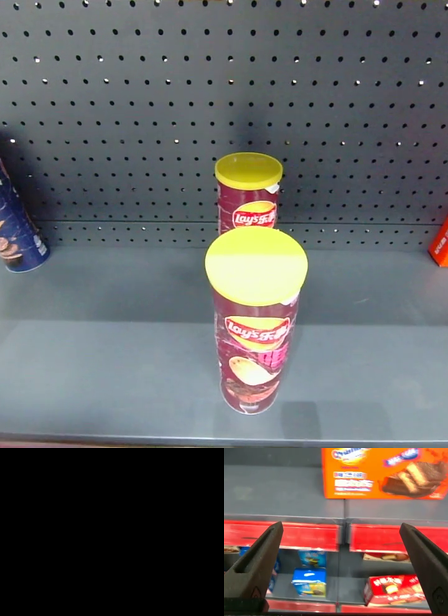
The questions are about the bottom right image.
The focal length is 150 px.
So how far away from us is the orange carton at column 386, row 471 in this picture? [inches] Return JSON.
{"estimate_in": 8.2}
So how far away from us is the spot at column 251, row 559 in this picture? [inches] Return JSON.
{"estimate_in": 3.3}
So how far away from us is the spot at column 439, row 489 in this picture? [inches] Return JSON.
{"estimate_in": 9.0}
